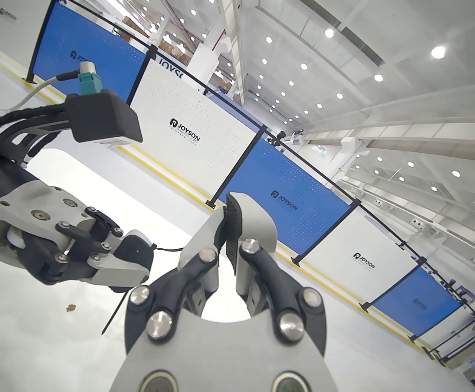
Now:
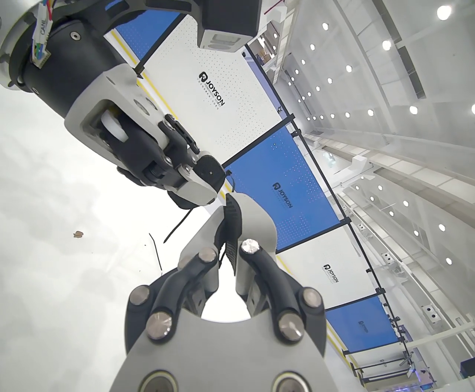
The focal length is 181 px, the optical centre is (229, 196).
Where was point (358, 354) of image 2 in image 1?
[426, 335]
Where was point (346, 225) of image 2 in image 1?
[358, 207]
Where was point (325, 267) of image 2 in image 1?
[355, 256]
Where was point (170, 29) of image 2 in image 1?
[133, 93]
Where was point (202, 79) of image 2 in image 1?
[174, 125]
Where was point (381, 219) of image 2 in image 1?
[394, 188]
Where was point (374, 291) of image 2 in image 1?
[415, 263]
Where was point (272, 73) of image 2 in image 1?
[238, 96]
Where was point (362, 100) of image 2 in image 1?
[328, 87]
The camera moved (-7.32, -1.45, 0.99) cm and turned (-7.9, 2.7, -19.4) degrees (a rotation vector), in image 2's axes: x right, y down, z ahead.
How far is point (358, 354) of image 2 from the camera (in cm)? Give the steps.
In image 1: (426, 335)
Lens distortion: too large to triangulate
Depth by eye ≈ 302.6 cm
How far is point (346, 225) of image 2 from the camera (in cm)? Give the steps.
In image 1: (358, 207)
Lens distortion: too large to triangulate
Depth by eye ≈ 236.4 cm
